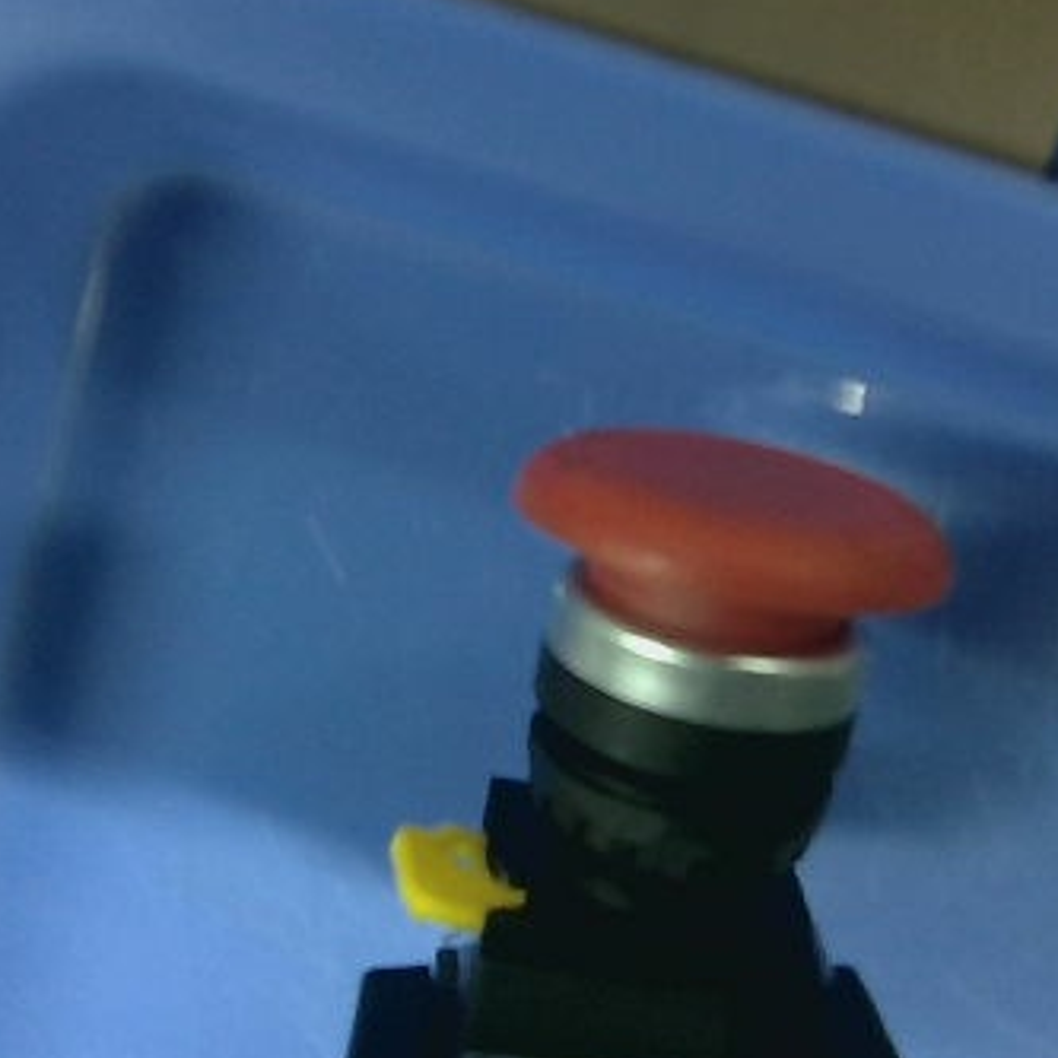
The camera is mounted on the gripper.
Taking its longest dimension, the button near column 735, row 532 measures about 4 centimetres.
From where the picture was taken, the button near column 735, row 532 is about 13 centimetres away.
